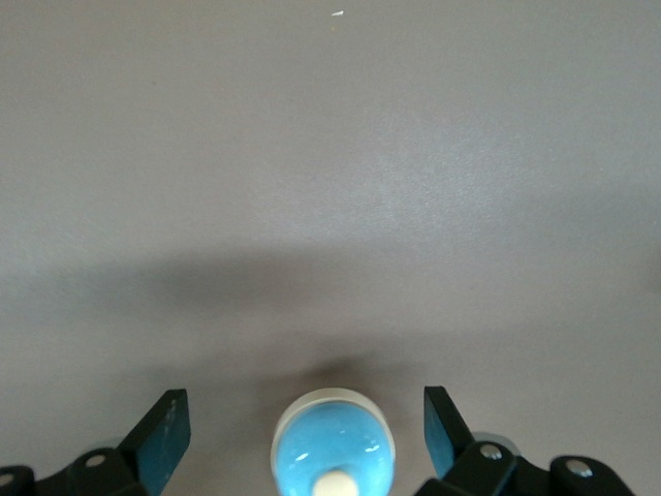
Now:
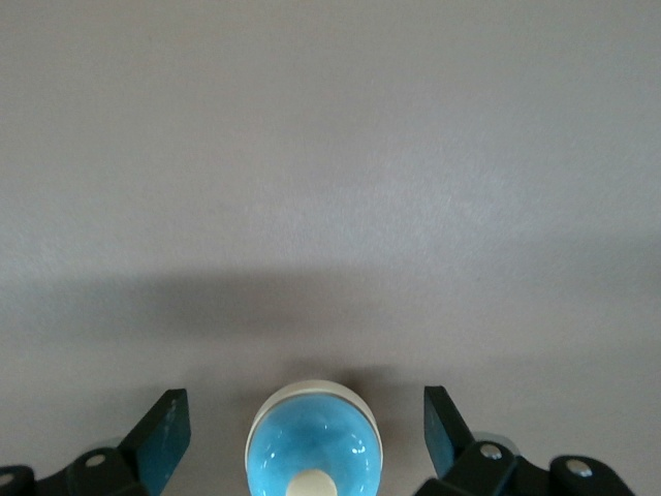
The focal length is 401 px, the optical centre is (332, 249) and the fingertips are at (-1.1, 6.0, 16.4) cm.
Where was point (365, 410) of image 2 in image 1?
[375, 411]
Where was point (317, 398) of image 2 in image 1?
[333, 406]
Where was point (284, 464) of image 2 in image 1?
[309, 467]
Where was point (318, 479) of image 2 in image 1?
[340, 479]
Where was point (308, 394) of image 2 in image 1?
[324, 403]
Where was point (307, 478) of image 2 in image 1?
[330, 479]
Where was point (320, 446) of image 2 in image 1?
[339, 449]
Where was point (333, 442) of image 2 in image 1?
[349, 445]
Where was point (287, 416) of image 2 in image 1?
[308, 424]
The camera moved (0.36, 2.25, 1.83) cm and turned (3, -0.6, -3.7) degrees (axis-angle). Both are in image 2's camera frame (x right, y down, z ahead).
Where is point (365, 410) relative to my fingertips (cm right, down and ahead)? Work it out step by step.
Same point in image 1: (375, 411)
Lens distortion: small
With the camera's turn undone = (375, 411) rotated by (-3, 0.6, 3.7) degrees = (369, 439)
Shift in y = 439 - 410 = 29 px
Pixels from centre = 439 - 249 = 190 px
Depth = (focal length * move down - pixels from centre * move ahead) / shift = (401 * 2.25 - 190 * 1.83) / 29 = (902.25 - 347.7) / 29 = 554.55 / 29 = 19.1 cm
Right of the camera = (x - centre x) * depth / focal length = (365 - 332) * 19.1 / 401 = 1.6 cm
Down from the camera = (y - centre y) * depth / focal length = (410 - 249) * 19.1 / 401 = 7.7 cm
From the fingertips = (right, down, depth) - fingertips = (1.6, 7.7, 19.1) - (-1.1, 6.0, 16.4) = (2.7, 1.7, 2.7) cm
Is that point where the fingertips would close? no
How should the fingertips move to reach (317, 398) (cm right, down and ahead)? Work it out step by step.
Same point in image 1: (333, 406)
Lens distortion: small
With the camera's turn undone = (333, 406) rotated by (-3, 0.6, 3.7) degrees = (326, 431)
Shift in y = 431 - 398 = 33 px
Pixels from centre = 431 - 249 = 182 px
Depth = (focal length * move down - pixels from centre * move ahead) / shift = (401 * 2.25 - 182 * 1.83) / 33 = (902.25 - 333.06) / 33 = 569.19 / 33 = 17.2 cm
Right of the camera = (x - centre x) * depth / focal length = (317 - 332) * 17.2 / 401 = -0.6 cm
Down from the camera = (y - centre y) * depth / focal length = (398 - 249) * 17.2 / 401 = 6.4 cm
From the fingertips = (right, down, depth) - fingertips = (-0.6, 6.4, 17.2) - (-1.1, 6.0, 16.4) = (0.5, 0.4, 0.8) cm
Is that point where the fingertips would close? maybe
